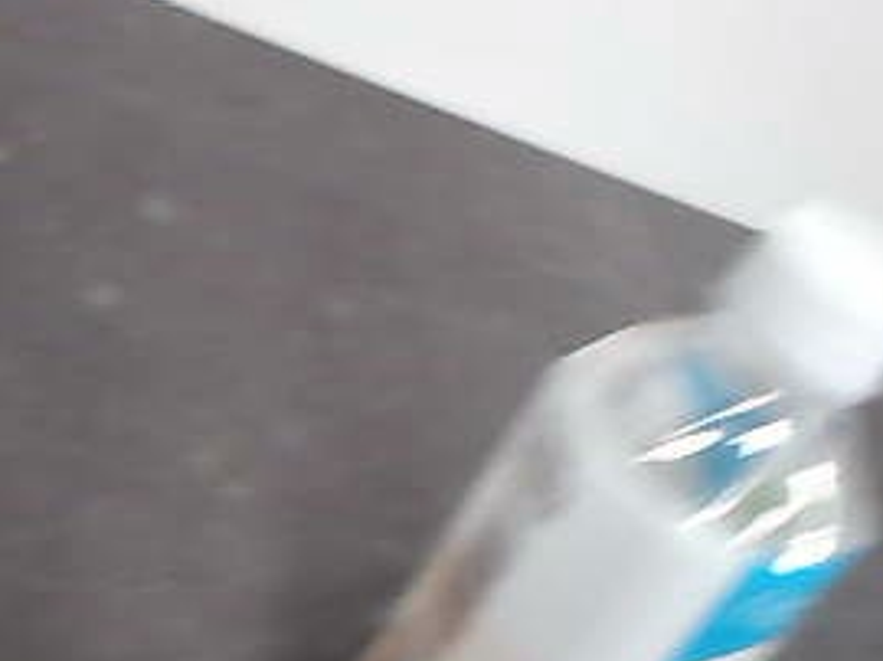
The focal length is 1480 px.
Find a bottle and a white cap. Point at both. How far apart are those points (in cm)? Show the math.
Bottle: pixel (678, 495), depth: about 24.1 cm
White cap: pixel (829, 302), depth: about 23.2 cm
Difference across the image: about 3.8 cm
Depth difference = 24.1 - 23.2 = 0.9 cm
Straight-line distance = sqrt(difference across the image^2 + depth difference^2) = sqrt(3.8^2 + 0.9^2) = 3.9 cm
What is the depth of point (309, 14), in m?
0.74
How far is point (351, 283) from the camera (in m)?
0.60
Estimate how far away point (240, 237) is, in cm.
59.1
